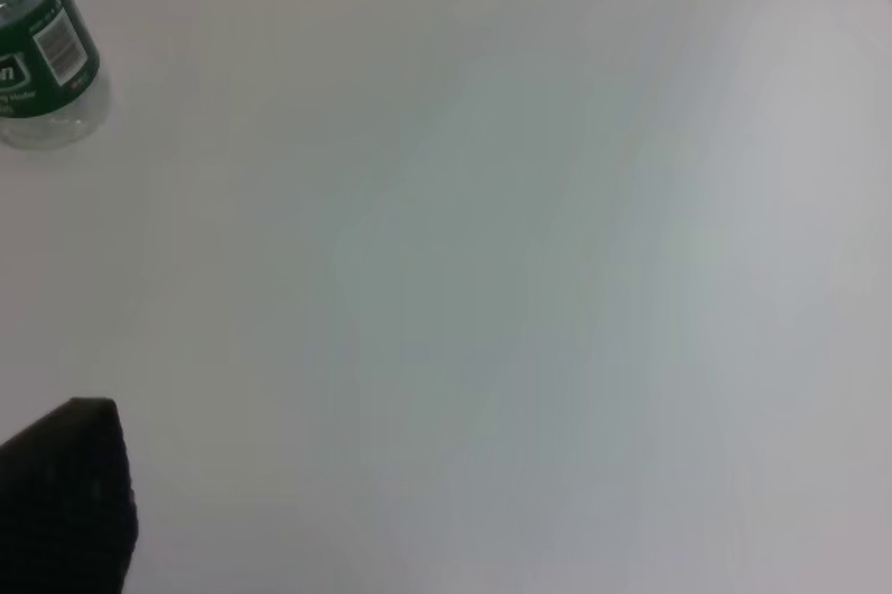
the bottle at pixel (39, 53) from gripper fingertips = 13.5 in.
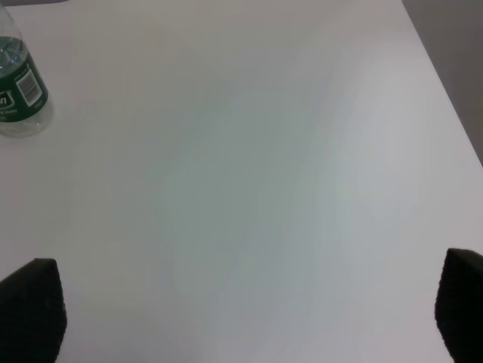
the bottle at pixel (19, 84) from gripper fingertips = 13.4 in.
